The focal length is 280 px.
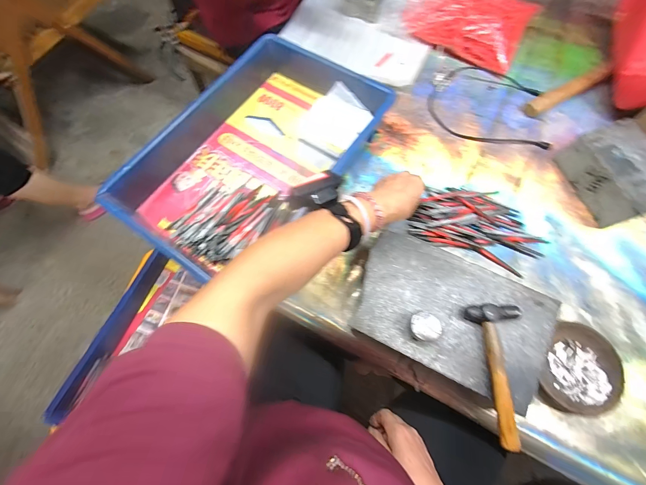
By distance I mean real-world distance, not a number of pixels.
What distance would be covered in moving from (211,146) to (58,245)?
1009 mm

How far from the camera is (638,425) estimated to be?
36.0cm

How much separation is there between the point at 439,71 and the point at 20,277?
5.330 ft

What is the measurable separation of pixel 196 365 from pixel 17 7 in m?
1.499

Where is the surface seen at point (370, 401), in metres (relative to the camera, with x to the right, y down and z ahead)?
(0.144, 0.482, 0.840)

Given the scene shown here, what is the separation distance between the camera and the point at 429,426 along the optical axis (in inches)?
19.96

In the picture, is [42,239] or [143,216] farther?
[42,239]

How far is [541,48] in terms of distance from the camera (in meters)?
0.600

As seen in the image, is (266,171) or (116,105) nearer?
(266,171)

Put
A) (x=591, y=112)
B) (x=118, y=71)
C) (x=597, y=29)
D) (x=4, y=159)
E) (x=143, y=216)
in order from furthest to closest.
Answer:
(x=118, y=71), (x=4, y=159), (x=597, y=29), (x=591, y=112), (x=143, y=216)

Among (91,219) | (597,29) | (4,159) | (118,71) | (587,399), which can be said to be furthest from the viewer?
(118,71)

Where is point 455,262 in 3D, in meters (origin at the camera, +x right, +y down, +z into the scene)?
(0.181, 0.027, 0.379)

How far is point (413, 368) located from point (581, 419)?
215mm

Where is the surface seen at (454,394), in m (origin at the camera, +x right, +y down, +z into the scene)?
(0.185, 0.214, 0.392)

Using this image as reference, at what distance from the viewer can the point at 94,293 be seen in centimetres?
102.4

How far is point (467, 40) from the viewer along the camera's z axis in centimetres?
55.1

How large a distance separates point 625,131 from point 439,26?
0.378 metres

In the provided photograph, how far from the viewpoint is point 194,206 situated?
482 mm

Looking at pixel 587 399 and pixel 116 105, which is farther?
pixel 116 105

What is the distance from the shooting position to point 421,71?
567mm

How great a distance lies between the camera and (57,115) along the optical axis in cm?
130.4

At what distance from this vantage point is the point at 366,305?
371 millimetres

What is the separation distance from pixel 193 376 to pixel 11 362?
1340 millimetres
